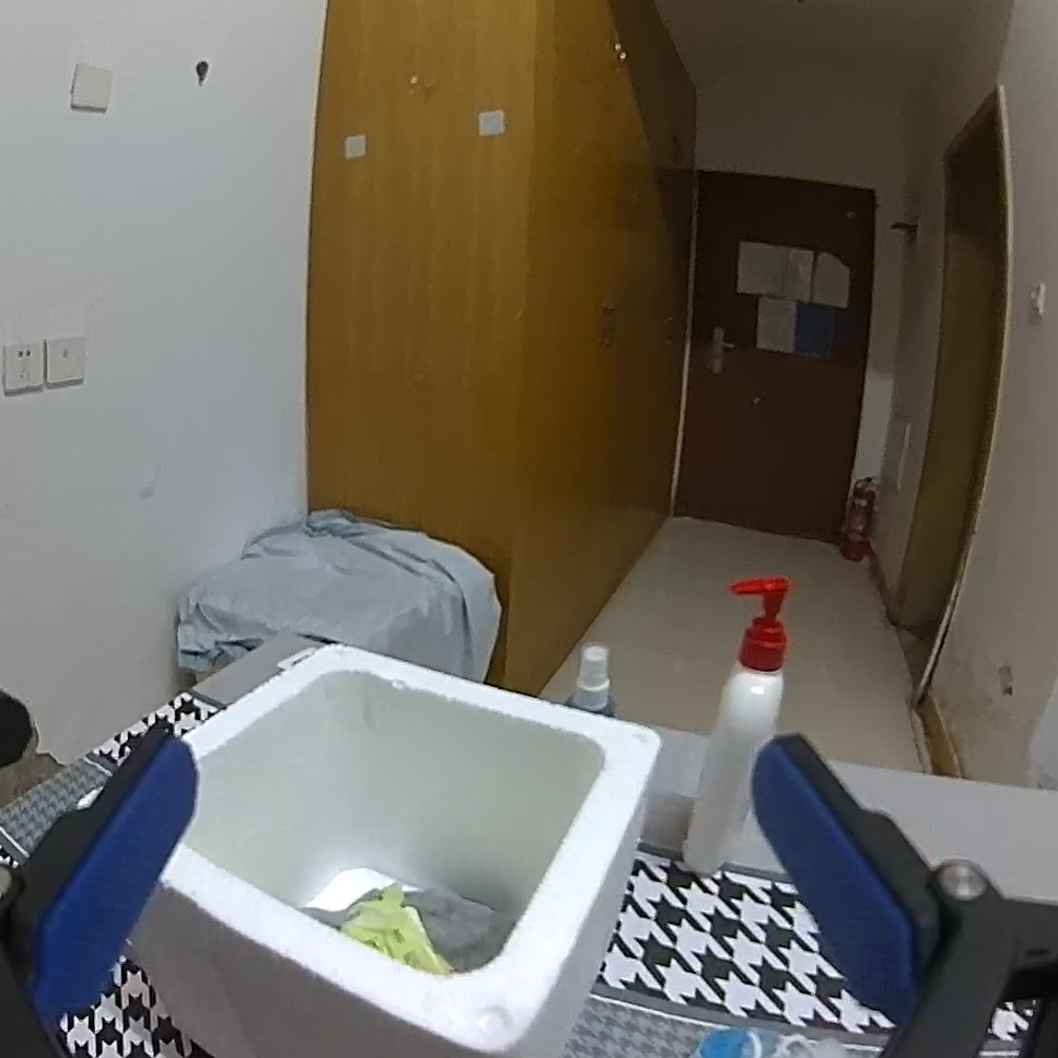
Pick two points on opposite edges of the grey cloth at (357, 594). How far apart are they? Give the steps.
Actual span ≈ 69.5 cm
Edges: (189, 589), (497, 599)
Apparent span = √((497 - 189)² + (599 - 589)²) = 308 px
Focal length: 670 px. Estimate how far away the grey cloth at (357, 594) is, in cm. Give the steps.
Depth = focal length × actual span / apparent span = 670 × 69.5 / 308 = 151.2 cm
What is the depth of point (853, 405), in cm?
325.9
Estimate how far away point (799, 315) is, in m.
3.262
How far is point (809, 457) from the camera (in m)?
3.459
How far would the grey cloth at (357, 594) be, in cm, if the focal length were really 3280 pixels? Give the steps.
Depth = focal length × actual span / apparent span = 3280 × 69.5 / 308 = 740.1 cm
